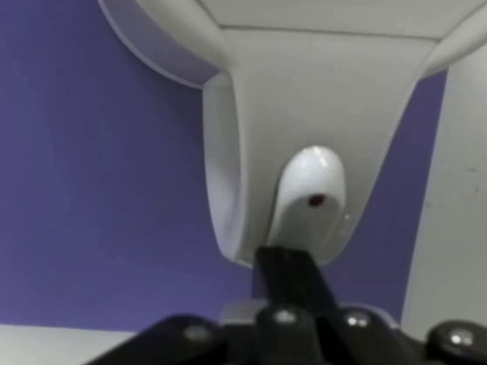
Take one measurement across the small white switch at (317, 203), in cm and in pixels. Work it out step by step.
Actual span ≈ 1.8 cm
Edges: (275, 196), (346, 209)
Span in pixels = √((346 − 275)² + (209 − 196)²) = 72 px
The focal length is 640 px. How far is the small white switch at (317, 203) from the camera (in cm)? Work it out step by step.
Distance from the camera = focal length × actual span ÷ span in pixels = 640 × 1.8 ÷ 72 = 16.0 cm
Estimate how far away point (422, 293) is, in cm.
35.5
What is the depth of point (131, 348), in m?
0.114
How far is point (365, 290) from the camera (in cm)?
35.2
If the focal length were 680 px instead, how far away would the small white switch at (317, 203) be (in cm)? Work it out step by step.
Distance from the camera = focal length × actual span ÷ span in pixels = 680 × 1.8 ÷ 72 = 17.0 cm
